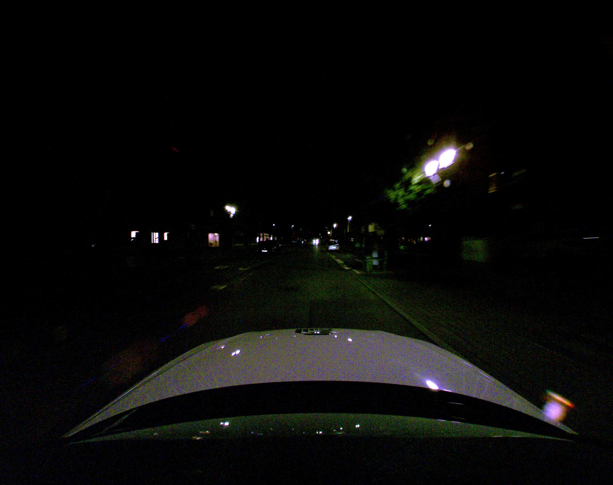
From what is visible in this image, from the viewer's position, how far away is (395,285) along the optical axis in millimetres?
7498

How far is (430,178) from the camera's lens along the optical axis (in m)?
9.12

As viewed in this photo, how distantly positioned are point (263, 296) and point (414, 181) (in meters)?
7.76

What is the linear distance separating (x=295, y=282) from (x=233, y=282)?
252 centimetres

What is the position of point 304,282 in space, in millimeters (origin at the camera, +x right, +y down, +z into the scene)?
(-223, 1555, 8825)

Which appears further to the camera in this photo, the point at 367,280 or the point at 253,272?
the point at 253,272

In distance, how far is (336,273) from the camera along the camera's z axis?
11.3 m

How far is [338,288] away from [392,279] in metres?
2.38

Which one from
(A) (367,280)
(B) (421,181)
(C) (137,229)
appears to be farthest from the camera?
(C) (137,229)

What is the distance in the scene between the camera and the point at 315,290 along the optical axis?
736 centimetres

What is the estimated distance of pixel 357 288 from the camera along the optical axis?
7.55 metres

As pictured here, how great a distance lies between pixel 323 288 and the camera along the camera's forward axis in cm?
758

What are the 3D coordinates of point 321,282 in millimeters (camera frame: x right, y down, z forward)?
(434, 1567, 8882)

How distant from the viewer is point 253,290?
7300 millimetres

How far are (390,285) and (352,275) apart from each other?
293 cm

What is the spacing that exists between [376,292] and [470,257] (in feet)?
19.7

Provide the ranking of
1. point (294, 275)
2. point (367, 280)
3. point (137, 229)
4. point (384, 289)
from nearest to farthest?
point (384, 289), point (367, 280), point (294, 275), point (137, 229)

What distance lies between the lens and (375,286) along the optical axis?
25.1ft

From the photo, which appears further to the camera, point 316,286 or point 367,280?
point 367,280

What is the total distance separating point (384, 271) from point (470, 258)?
365 cm

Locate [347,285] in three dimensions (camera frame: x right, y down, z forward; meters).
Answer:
(1.30, 1.54, 8.05)

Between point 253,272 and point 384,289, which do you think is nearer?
point 384,289

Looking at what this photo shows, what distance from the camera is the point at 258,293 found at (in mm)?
6957
